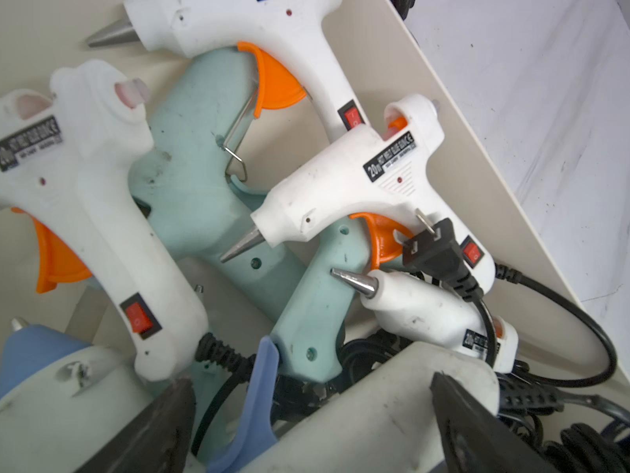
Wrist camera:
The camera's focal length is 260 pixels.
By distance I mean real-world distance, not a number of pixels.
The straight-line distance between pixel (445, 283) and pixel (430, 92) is 9.3 cm.
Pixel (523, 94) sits 28.3 cm from the camera.
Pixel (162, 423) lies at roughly 7.2 cm from the camera.
